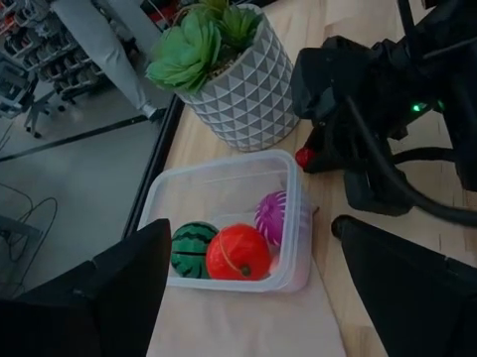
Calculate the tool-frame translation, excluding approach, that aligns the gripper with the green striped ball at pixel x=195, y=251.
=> 4.5 centimeters left; 12.0 centimeters down
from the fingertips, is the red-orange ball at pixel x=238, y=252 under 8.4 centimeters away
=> No
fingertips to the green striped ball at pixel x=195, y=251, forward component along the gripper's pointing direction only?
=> 18.1 centimeters
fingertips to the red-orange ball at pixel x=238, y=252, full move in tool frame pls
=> 0.3 centimeters left; 10.0 centimeters down; 14.9 centimeters forward
